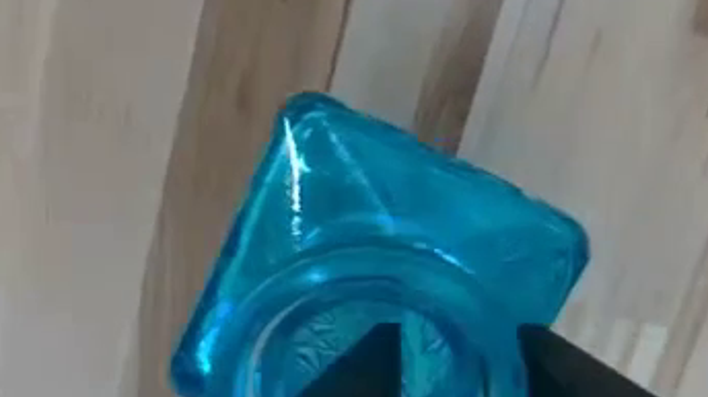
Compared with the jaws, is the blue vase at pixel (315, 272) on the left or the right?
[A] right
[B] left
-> B
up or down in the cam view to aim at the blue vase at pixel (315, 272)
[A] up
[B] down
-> A
